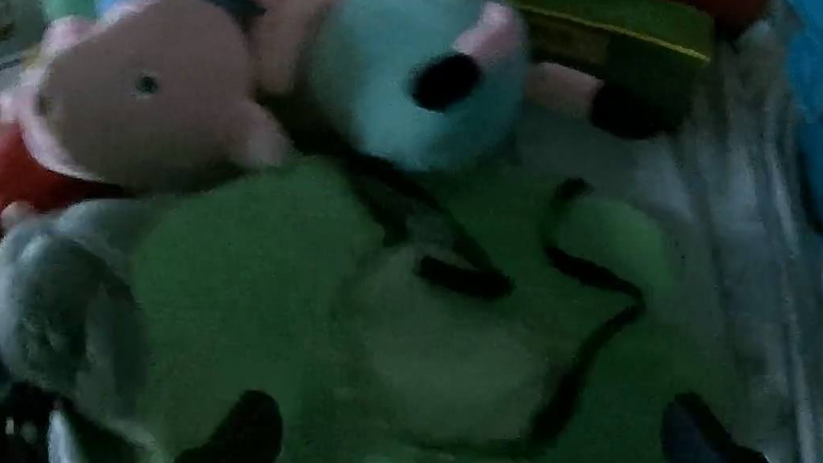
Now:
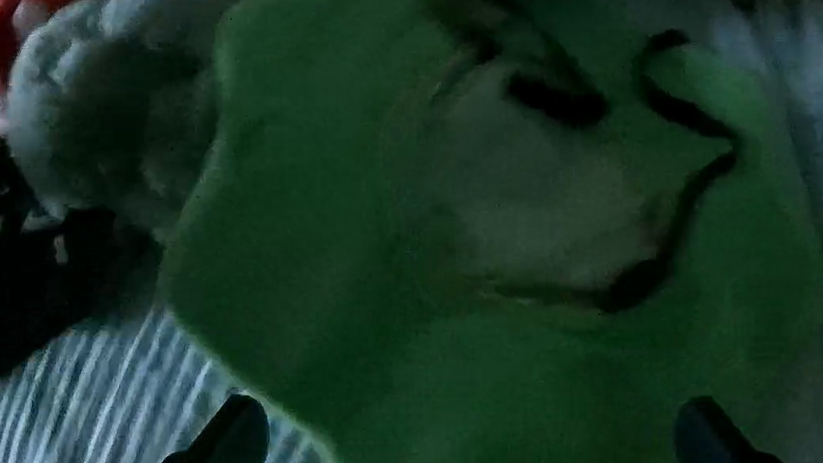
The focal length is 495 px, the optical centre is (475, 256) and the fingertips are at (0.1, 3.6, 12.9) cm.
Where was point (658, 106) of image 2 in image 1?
[564, 267]
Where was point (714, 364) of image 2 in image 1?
out of view
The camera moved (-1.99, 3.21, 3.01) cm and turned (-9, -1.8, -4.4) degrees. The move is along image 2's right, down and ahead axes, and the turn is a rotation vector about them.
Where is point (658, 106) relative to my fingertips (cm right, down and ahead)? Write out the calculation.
In image 1: (564, 267)
Lens distortion: too large to triangulate
Depth by eye ≈ 16.7 cm
Right of the camera ≈ 6.8 cm
Down from the camera ≈ -5.5 cm
Offset = (right, down, depth) - fingertips = (6.8, -5.5, 16.7) - (0.1, 3.6, 12.9) = (6.7, -9.1, 3.8) cm
Is that point where the fingertips would close? no
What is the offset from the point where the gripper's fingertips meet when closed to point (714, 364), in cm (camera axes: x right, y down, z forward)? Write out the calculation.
In image 1: out of view, so can't triangulate
Depth by eye ≈ 13.5 cm
Right of the camera ≈ 7.3 cm
Down from the camera ≈ 3.3 cm
Offset = (right, down, depth) - fingertips = (7.3, 3.3, 13.5) - (0.1, 3.6, 12.9) = (7.2, -0.3, 0.6) cm
Is that point where the fingertips would close? no
